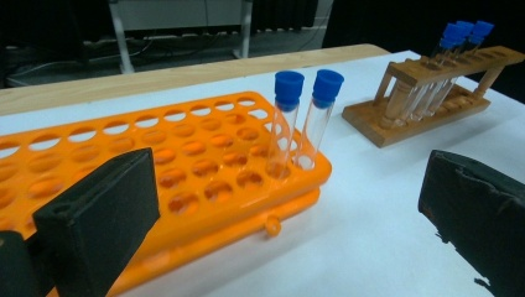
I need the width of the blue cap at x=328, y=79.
14 mm
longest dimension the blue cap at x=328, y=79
23 mm
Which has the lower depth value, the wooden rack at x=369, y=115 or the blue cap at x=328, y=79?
the blue cap
